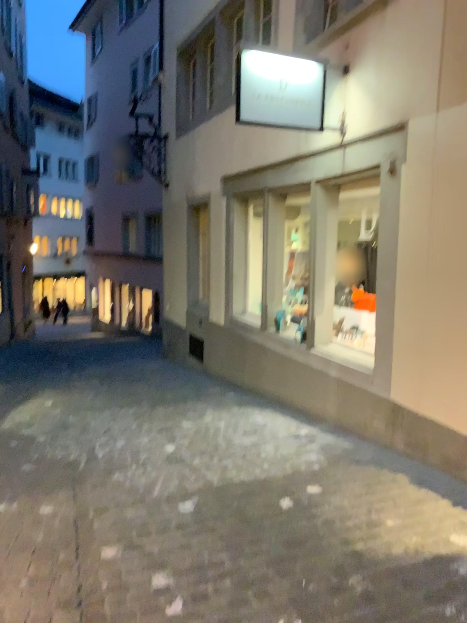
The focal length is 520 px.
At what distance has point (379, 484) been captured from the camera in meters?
3.25

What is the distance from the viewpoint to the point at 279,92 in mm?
4211

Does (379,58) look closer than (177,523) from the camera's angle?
No

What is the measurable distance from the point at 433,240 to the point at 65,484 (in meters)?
2.96

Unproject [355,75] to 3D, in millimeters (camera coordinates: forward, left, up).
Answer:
(4379, -1035, 1935)

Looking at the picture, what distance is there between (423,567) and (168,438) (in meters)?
2.50

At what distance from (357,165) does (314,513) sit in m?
2.81

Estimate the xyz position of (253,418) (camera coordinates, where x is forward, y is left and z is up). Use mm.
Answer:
(4965, -196, -1090)

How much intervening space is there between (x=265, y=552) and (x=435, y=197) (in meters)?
2.49

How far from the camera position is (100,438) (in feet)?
14.5

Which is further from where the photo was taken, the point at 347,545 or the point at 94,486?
the point at 94,486

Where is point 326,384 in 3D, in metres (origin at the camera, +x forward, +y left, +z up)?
(5.00, -0.90, -0.77)

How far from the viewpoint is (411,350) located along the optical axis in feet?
12.6

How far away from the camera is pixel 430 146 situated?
356 centimetres

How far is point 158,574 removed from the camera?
7.71 ft

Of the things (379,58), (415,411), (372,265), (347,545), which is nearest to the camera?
(347,545)

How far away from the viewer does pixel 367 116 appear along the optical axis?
14.0ft

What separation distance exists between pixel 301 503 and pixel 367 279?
2214mm

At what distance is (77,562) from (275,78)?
144 inches

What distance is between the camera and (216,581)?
2.29m

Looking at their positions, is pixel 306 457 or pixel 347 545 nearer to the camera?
pixel 347 545

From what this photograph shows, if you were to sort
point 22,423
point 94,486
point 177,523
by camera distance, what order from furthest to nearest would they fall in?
point 22,423 > point 94,486 > point 177,523

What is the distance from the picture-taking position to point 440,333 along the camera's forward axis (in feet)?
11.4
